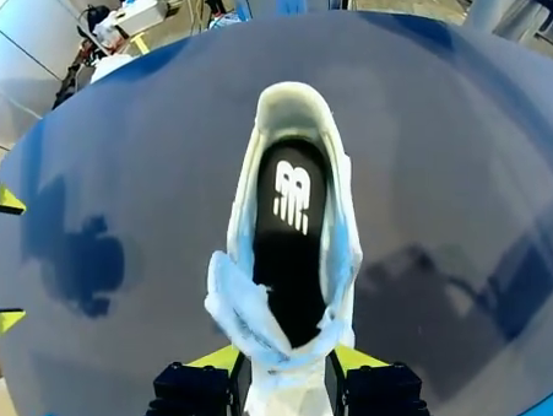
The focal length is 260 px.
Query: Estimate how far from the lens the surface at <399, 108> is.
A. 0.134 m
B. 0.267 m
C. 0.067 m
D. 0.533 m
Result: B
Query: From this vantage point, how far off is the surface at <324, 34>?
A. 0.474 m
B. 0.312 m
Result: B
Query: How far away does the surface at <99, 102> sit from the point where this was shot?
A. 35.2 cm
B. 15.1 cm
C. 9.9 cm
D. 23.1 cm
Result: A
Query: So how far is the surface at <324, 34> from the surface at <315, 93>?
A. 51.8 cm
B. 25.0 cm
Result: B
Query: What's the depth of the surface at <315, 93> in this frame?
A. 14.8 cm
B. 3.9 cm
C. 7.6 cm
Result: A
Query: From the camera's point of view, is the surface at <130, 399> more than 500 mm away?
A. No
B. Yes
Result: A
